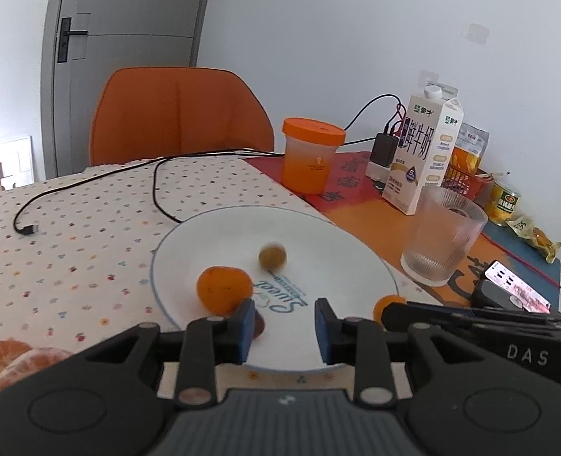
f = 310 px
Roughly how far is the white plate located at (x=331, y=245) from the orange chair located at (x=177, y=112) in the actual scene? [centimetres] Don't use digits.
sixty centimetres
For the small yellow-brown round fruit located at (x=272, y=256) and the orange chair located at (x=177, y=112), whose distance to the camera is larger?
the orange chair
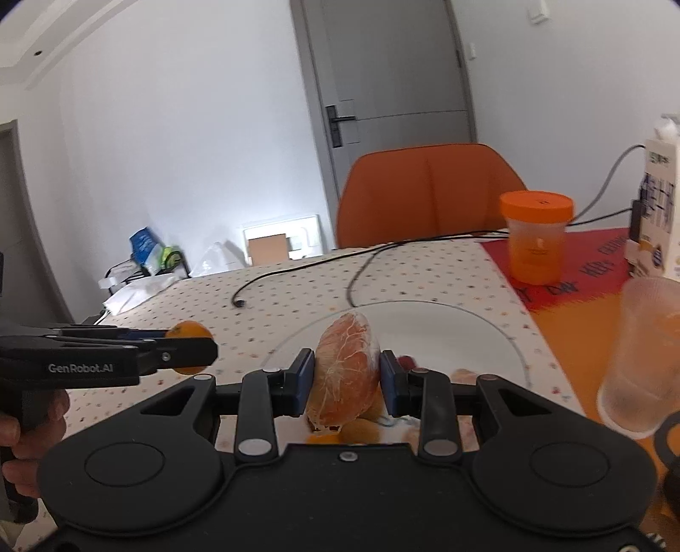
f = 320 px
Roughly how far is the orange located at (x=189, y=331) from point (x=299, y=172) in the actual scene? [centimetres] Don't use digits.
one hundred sixty-four centimetres
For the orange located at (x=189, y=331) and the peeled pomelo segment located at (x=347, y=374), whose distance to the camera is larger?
the orange
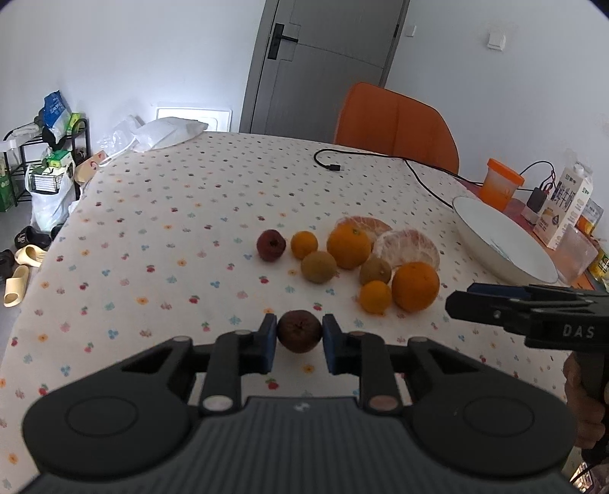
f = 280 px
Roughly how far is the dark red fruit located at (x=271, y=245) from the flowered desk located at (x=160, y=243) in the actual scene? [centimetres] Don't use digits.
ten centimetres
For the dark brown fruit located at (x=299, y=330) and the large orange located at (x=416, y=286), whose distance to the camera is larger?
the large orange
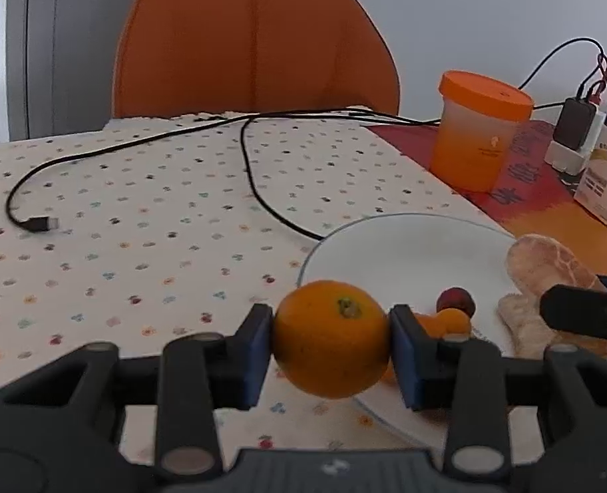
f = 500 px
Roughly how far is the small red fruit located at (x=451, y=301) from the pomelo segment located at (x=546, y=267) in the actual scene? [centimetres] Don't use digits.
ten centimetres
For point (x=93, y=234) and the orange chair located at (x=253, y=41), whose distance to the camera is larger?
the orange chair located at (x=253, y=41)
